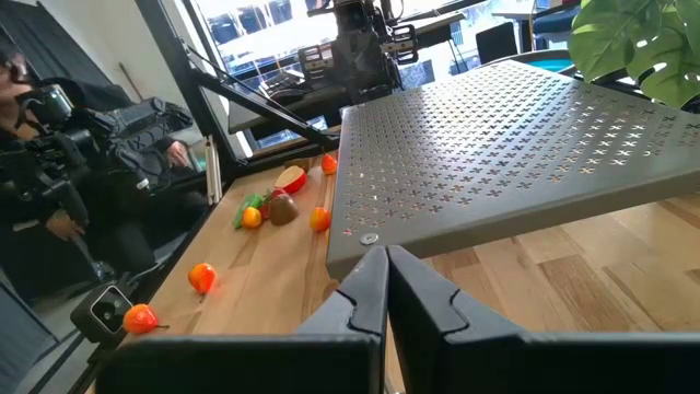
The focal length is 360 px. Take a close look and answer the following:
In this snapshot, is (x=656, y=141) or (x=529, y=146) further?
(x=529, y=146)

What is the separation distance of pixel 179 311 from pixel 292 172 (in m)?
0.300

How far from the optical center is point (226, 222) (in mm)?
602

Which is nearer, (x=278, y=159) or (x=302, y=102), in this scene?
(x=278, y=159)

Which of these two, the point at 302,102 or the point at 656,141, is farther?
the point at 302,102

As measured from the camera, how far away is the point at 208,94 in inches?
28.84

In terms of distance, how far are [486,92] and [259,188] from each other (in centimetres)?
47.7

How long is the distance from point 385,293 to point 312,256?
1.227 ft

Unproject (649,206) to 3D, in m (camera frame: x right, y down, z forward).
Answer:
(0.282, 0.009, 0.340)

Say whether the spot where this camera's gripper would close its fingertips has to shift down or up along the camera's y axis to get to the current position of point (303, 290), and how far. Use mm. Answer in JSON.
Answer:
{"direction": "down", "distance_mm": 83}

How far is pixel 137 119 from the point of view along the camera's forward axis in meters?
0.800

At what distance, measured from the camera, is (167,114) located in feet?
2.725

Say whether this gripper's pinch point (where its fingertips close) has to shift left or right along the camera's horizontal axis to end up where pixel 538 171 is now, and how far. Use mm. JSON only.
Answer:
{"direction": "right", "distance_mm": 89}

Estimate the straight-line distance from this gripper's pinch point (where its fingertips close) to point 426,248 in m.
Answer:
0.067

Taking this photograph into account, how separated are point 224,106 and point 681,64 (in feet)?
2.437

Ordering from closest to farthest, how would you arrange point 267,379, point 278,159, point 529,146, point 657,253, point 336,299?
point 267,379, point 336,299, point 529,146, point 657,253, point 278,159

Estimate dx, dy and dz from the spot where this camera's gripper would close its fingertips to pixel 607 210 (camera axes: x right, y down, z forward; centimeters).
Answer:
(10.7, -1.2, 5.6)

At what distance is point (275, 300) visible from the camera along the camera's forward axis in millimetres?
384

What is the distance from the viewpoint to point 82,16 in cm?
296.9

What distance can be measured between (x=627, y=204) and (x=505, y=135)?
9.9 cm

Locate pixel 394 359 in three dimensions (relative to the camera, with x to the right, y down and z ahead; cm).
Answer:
(2.8, 12.7, 27.7)

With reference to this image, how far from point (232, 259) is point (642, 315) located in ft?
1.461

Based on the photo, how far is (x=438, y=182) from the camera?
21.6cm

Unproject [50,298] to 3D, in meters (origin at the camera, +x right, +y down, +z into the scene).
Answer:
(-2.272, 0.746, 2.592)

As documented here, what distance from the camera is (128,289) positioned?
0.454 metres

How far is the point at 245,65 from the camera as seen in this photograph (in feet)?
11.846

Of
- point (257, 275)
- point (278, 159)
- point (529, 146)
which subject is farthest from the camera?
point (278, 159)
